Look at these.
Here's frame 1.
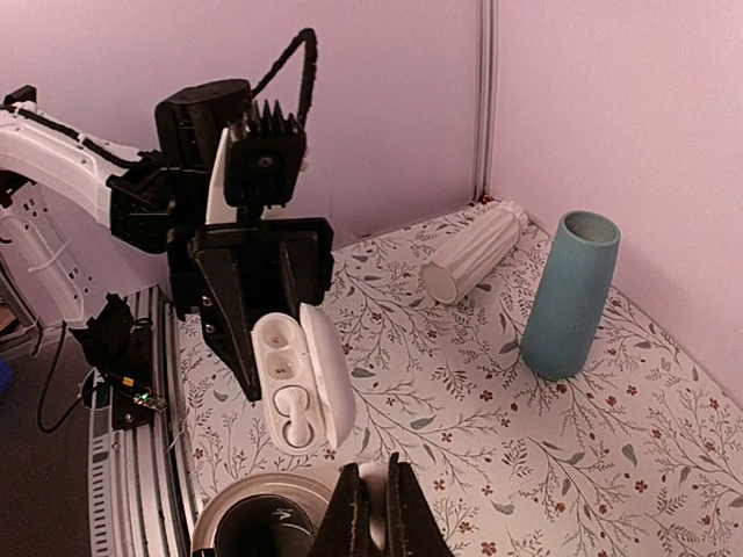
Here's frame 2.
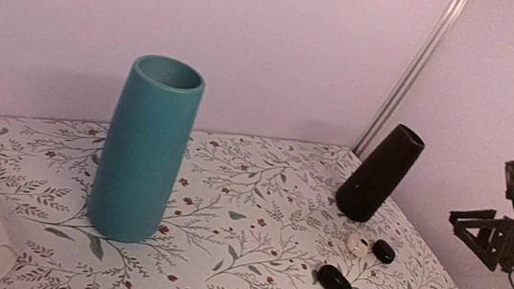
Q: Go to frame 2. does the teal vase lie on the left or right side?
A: Left
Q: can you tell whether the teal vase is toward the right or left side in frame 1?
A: Right
